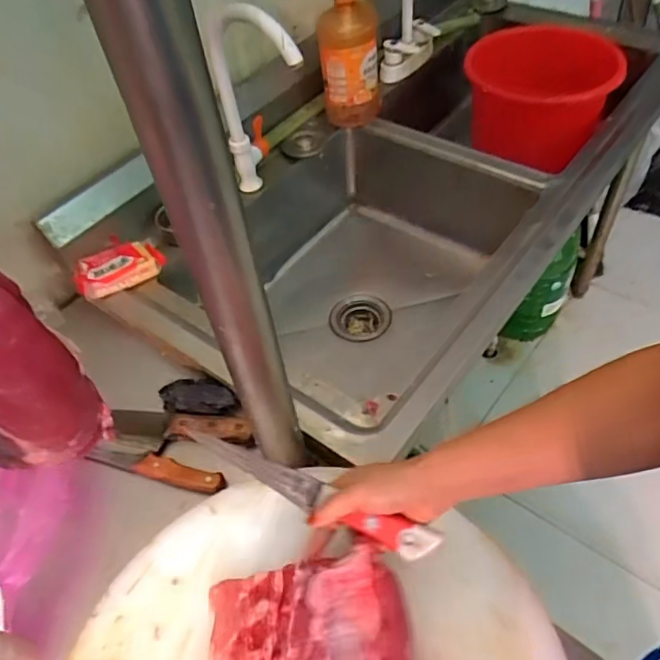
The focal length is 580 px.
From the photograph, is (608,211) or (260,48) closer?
(260,48)

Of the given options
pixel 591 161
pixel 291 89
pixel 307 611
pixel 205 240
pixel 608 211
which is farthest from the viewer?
pixel 608 211

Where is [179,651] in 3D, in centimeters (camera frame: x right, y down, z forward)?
(-14.2, 30.3, 53.9)

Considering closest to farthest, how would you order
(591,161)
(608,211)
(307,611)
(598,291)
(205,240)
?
(205,240) < (307,611) < (591,161) < (608,211) < (598,291)

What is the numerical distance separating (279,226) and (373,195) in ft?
0.77

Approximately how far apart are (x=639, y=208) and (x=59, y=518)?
1905 mm

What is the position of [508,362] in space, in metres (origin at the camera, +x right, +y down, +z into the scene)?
(0.536, 0.097, 1.712)

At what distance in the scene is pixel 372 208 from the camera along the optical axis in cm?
126.3

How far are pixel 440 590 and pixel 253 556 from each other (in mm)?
189

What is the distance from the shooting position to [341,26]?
97.7 cm

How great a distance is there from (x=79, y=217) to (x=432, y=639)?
2.454ft

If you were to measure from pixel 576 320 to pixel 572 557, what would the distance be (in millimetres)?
805

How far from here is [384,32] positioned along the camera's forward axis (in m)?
1.12

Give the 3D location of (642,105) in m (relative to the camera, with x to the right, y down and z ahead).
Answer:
(0.548, -0.393, 1.007)

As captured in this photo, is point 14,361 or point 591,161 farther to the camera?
point 591,161

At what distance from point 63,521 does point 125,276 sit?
38.4 cm

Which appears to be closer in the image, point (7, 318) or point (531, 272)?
point (7, 318)

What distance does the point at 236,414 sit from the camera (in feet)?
2.48

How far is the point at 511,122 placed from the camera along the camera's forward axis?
105.4 centimetres

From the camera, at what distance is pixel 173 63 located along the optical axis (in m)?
0.32

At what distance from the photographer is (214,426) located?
748 mm

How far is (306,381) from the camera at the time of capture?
0.75 meters

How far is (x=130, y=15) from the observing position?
0.967ft
